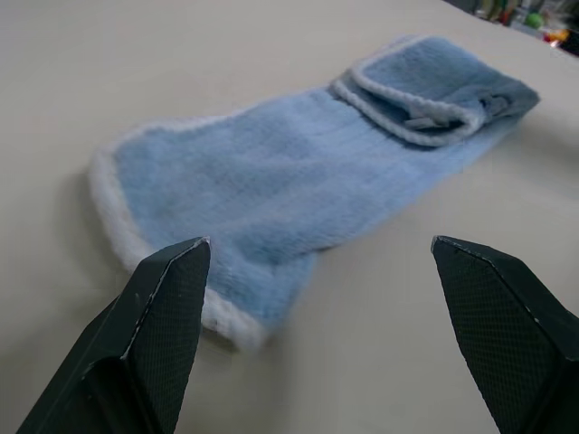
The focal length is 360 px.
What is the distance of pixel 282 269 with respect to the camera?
0.133 metres

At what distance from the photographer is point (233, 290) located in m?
0.121

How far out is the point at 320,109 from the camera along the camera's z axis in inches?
9.22

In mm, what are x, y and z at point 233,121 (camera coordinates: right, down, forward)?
(-31, -54, 198)

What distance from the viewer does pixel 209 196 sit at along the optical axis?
153 mm

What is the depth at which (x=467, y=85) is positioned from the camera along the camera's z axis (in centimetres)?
25.3

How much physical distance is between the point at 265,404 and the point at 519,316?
7.1 centimetres

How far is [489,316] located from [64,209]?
14.5cm

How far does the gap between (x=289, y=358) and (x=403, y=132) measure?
169 millimetres

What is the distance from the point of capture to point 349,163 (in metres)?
0.196

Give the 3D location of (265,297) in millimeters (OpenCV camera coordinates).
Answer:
(-9, 28, 124)

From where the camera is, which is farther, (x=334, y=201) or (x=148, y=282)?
(x=334, y=201)

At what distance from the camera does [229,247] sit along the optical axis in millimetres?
133

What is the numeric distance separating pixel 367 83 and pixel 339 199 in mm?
119

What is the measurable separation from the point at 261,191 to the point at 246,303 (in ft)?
0.194

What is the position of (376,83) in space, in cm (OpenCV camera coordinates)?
(6.1, -9.5, 25.0)

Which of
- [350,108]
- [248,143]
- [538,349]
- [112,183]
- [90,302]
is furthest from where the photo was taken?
[350,108]

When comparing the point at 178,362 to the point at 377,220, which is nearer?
the point at 178,362

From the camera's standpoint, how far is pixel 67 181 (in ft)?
0.479

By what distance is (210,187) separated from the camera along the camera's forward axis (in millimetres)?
157

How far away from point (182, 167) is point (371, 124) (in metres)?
0.132

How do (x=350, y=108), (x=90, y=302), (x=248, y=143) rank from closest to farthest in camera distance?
(x=90, y=302) → (x=248, y=143) → (x=350, y=108)

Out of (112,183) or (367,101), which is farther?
(367,101)
